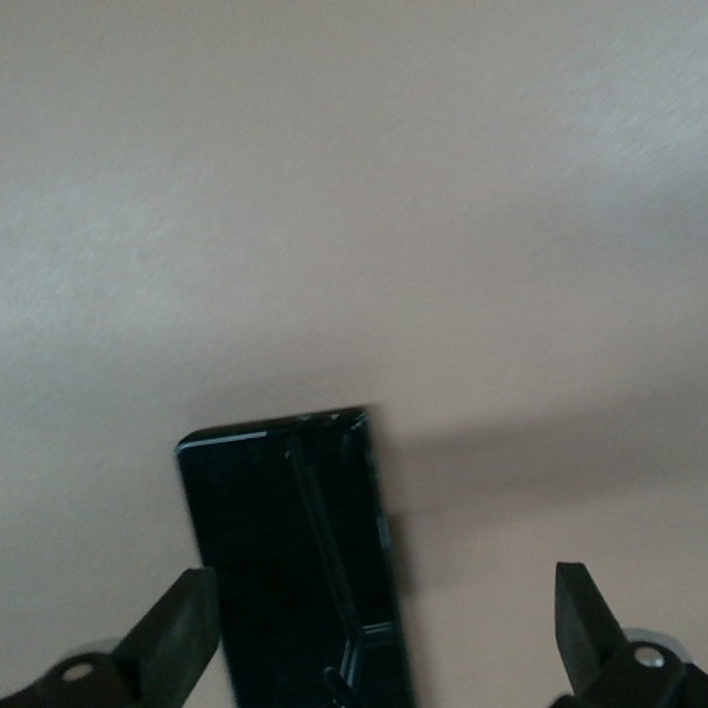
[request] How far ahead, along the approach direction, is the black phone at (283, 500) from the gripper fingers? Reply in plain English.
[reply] The forward offset of the black phone from the gripper's fingertips along the gripper's axis is 0.046 m.
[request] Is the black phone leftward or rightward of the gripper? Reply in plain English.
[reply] To bring the tool in line with the black phone, nudge it left.
